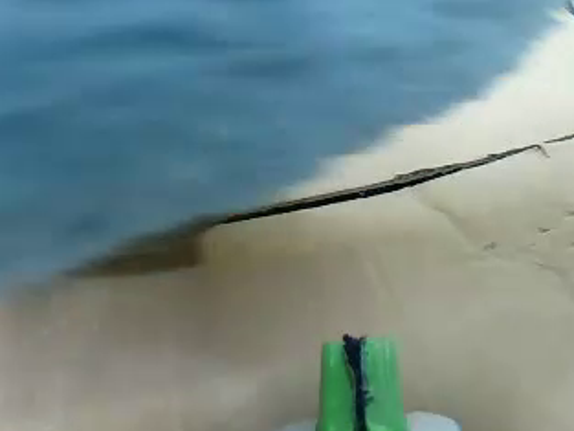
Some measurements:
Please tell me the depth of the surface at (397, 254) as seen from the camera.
Around 7.9 in.

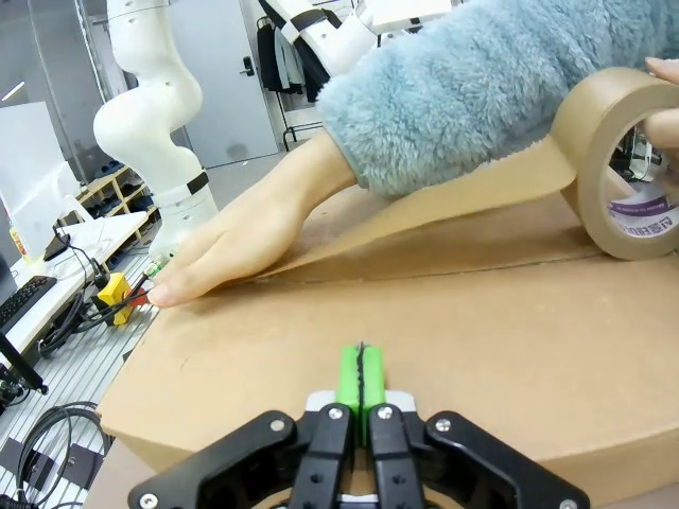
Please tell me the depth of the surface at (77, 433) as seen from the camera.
Around 17.7 in.

